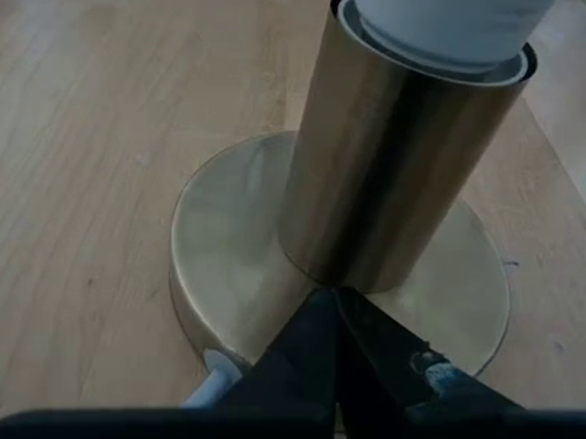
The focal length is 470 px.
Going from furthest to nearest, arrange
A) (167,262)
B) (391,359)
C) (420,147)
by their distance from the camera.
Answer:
(167,262) > (420,147) > (391,359)

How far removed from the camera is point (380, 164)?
9.7 centimetres

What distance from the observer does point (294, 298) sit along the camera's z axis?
119 millimetres

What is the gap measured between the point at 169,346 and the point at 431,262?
7.8 centimetres

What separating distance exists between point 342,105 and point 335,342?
0.046 meters

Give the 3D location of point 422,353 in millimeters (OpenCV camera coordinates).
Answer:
(20, 21, 72)

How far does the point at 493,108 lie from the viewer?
0.091 m

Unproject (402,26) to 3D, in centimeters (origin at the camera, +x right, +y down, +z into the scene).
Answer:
(1.9, -3.4, 8.4)

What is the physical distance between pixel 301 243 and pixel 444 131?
4.6 cm

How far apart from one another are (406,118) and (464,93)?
0.011 meters

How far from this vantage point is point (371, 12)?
0.286 ft

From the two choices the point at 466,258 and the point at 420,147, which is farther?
the point at 466,258

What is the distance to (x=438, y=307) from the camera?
12.8cm

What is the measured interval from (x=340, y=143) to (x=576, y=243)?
0.147 meters

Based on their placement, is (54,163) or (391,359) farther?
(54,163)

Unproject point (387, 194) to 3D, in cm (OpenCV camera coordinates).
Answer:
(2.0, -0.5, 10.2)

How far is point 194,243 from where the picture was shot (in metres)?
0.127

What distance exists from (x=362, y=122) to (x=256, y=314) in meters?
0.053

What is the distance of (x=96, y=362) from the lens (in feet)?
0.362

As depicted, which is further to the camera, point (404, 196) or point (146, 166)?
point (146, 166)

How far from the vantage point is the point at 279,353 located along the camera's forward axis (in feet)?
0.233

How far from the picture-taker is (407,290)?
129 mm

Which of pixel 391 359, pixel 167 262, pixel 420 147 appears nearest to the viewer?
pixel 391 359
